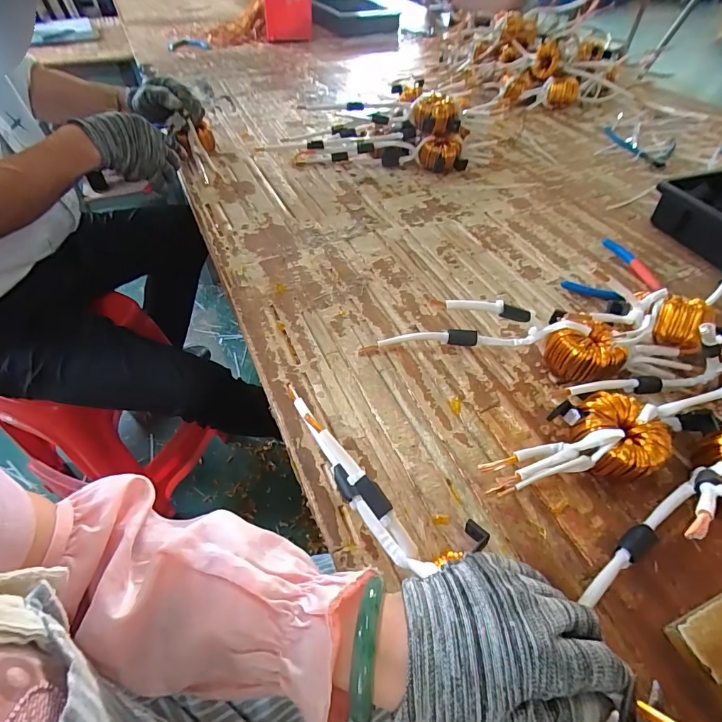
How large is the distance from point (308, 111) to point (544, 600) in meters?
0.975

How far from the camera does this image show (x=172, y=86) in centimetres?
66.5

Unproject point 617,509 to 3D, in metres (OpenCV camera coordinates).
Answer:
(0.217, 0.125, 0.346)

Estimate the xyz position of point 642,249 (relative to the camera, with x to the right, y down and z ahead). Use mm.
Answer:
(412, -163, 602)

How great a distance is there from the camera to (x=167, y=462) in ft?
3.331

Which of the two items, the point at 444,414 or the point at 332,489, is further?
the point at 444,414

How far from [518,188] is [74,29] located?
2127mm

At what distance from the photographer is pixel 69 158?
552mm

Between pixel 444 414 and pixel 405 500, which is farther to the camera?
pixel 444 414

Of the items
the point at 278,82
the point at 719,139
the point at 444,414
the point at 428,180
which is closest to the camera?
the point at 444,414

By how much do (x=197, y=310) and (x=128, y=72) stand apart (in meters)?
0.882

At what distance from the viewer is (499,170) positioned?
764 millimetres

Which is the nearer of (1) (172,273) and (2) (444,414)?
(2) (444,414)

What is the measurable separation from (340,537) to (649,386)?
1.054ft

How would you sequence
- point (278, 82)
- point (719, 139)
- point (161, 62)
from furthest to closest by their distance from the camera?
point (161, 62), point (278, 82), point (719, 139)

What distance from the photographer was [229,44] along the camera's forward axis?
52.45 inches

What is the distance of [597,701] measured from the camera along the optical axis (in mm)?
206

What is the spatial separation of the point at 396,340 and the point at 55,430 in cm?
68.7

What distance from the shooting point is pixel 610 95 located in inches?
38.39

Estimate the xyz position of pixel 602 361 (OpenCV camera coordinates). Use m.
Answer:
(0.235, 0.000, 0.398)

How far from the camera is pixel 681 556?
321 mm

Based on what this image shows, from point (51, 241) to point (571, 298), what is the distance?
76.8 cm

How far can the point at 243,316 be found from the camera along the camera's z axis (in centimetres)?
49.5
